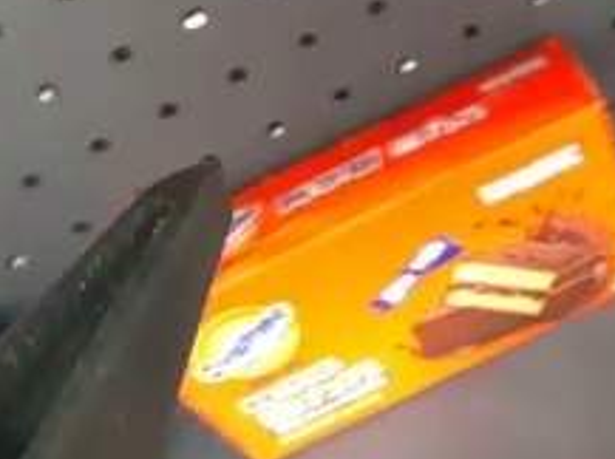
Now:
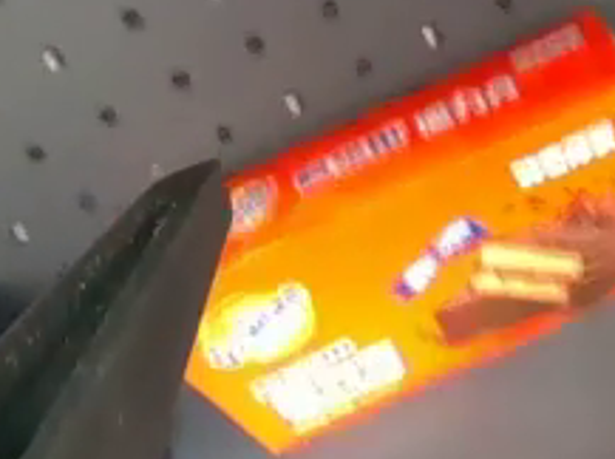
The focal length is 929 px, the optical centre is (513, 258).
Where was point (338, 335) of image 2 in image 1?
[323, 353]
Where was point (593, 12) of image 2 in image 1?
[557, 40]
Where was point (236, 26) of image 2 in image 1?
[219, 59]
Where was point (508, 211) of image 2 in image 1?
[481, 228]
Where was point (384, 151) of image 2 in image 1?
[361, 174]
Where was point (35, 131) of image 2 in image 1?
[31, 160]
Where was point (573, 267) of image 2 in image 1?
[545, 280]
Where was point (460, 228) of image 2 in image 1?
[435, 245]
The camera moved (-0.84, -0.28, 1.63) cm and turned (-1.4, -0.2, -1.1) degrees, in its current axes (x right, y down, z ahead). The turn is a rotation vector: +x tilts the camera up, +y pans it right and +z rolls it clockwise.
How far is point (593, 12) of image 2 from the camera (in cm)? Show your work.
In image 1: (557, 40)
Lens distortion: small
With the camera's turn undone = (557, 40) rotated by (1.4, 0.2, 1.1) degrees = (565, 17)
Shift in x = 565 - 593 = -28 px
Pixels from centre = 565 - 513 = 52 px
Depth = (focal length * move right - pixels from centre * move ahead) / shift = (929 * (-0.84) - 52 * 1.63) / (-28) = (-780.36 - 84.76) / (-28) = -865.12 / (-28) = 30.9 cm
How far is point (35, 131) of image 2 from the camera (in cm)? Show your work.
In image 1: (31, 160)
Lens distortion: small
With the camera's turn undone = (31, 160) rotated by (1.4, 0.2, 1.1) degrees = (36, 128)
Shift in y = 128 - 131 = -3 px, too small to triangulate
Depth by eye: about 25.4 cm
